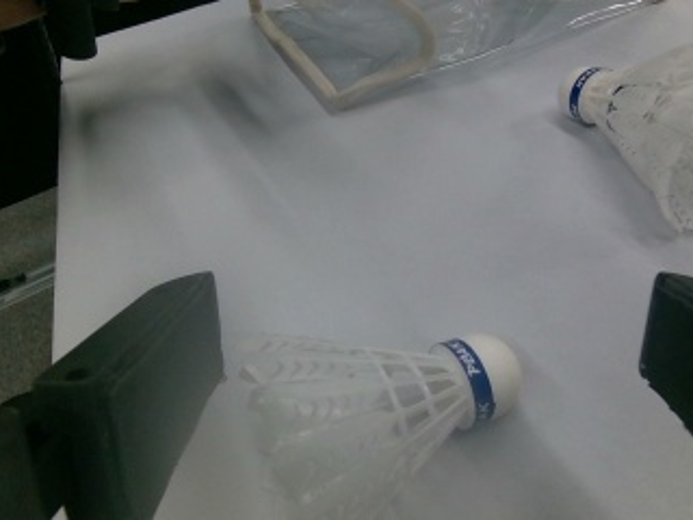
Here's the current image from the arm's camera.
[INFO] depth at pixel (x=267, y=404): 162 millimeters
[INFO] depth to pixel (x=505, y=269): 182 millimeters
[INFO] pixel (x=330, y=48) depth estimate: 338 millimeters
